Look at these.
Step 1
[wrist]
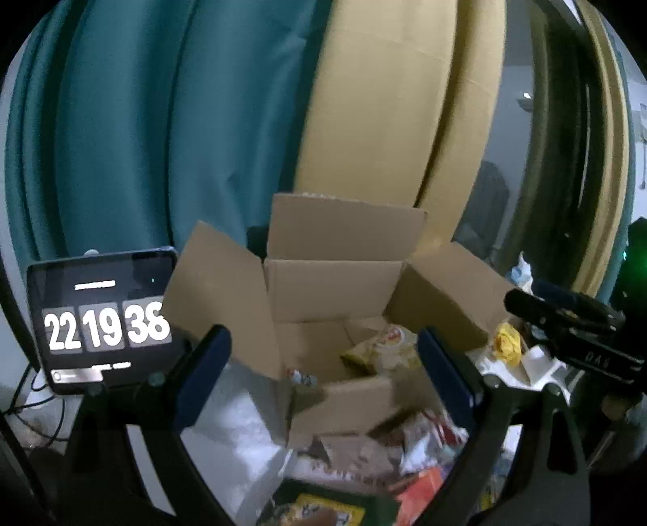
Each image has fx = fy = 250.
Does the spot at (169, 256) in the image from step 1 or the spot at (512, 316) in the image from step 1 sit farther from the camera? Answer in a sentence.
That would be the spot at (512, 316) in the image from step 1.
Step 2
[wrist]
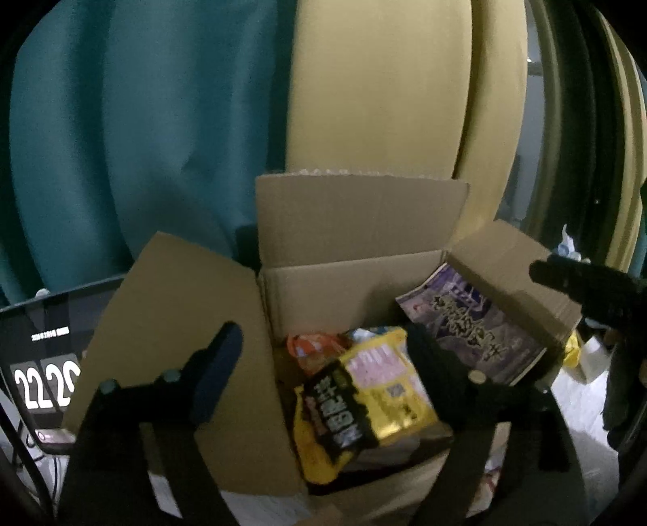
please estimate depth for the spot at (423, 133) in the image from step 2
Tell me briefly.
8.7 in.
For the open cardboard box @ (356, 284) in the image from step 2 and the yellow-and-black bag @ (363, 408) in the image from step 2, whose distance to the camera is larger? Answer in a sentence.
The open cardboard box is farther.
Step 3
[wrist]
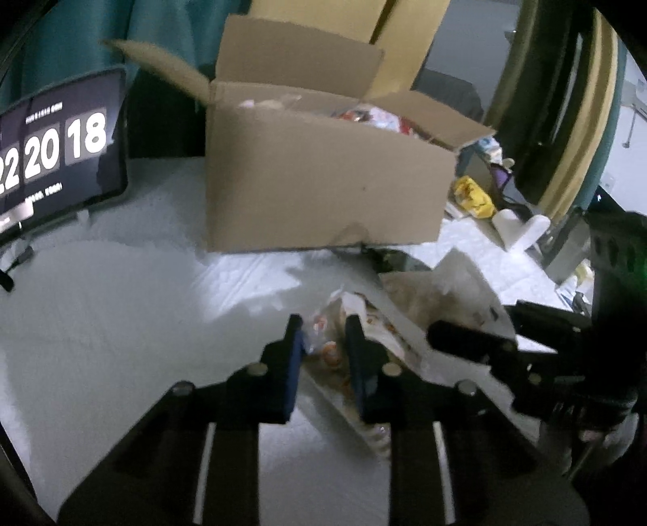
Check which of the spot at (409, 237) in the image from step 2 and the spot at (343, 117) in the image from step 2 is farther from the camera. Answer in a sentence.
The spot at (409, 237) in the image from step 2 is more distant.
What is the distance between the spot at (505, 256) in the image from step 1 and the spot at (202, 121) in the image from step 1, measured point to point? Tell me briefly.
52.0 in or so.
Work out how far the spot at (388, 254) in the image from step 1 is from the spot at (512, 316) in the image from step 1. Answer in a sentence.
I get 13.6 in.
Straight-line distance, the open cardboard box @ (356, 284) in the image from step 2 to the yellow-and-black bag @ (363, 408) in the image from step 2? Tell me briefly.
Close to 7.1 in.
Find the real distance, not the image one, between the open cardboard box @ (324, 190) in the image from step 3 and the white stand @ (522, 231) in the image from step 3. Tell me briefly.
roughly 14.4 in
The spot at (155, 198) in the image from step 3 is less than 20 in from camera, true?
yes
